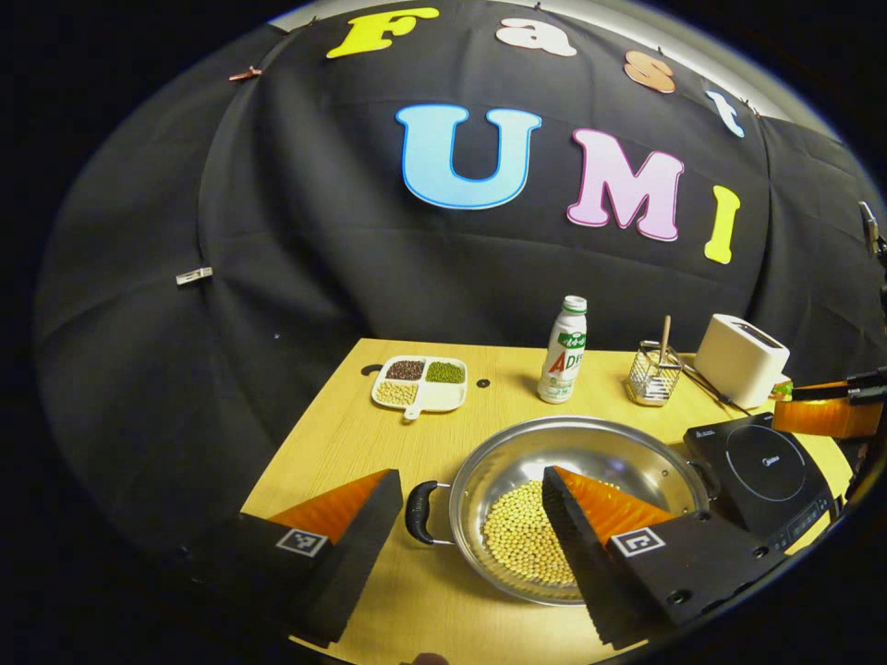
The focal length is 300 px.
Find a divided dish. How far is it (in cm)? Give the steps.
Location: (421, 382)
Opposite edges: (373, 386), (466, 391)
Apparent size = sqrt((466 - 373)**2 + (391 - 386)**2) = 93 px
Real size ~ 16.1 cm
Distance from the camera = focal length * real size / apparent size = 300 * 16.1 / 93 = 51.9 cm
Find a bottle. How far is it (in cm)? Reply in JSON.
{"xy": [563, 351], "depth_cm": 46.2}
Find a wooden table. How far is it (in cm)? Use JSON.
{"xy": [361, 442], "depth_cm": 38.1}
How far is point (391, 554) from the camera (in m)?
0.220
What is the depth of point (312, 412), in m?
0.425
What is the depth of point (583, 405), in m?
0.501
